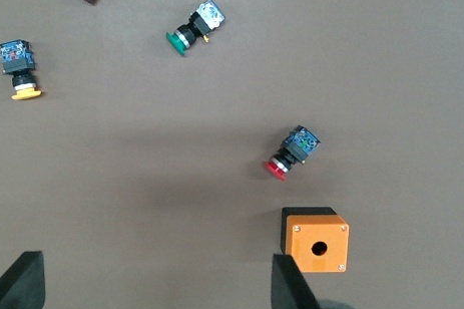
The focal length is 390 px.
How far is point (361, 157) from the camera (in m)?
0.569
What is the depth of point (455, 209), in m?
0.582
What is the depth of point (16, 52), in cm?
52.3
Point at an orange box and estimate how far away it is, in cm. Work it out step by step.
Location: (315, 235)
Edges: (313, 271), (315, 208)
Apparent span = sqrt((315 - 313)^2 + (271 - 208)^2) = 63 px
Physical span ≈ 8.9 cm
Distance = focal length * physical span / apparent span = 390 * 8.9 / 63 = 55.1 cm
